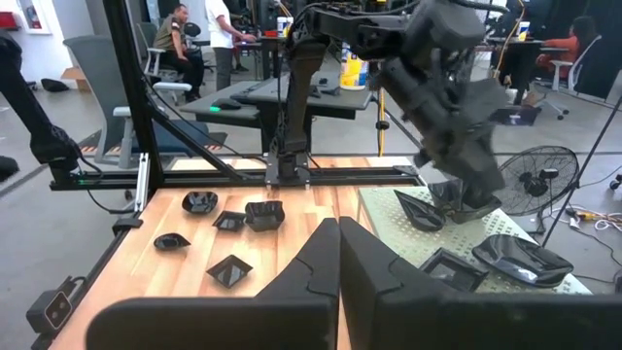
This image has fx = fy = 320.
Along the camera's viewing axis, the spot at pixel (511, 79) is 395 cm out.
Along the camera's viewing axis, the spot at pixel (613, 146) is 328 cm out.
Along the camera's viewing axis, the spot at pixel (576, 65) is 400 cm out.
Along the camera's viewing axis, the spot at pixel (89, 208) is 206 cm out.
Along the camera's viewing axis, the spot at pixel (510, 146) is 319 cm out.
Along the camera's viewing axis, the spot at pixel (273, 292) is 6 cm out.
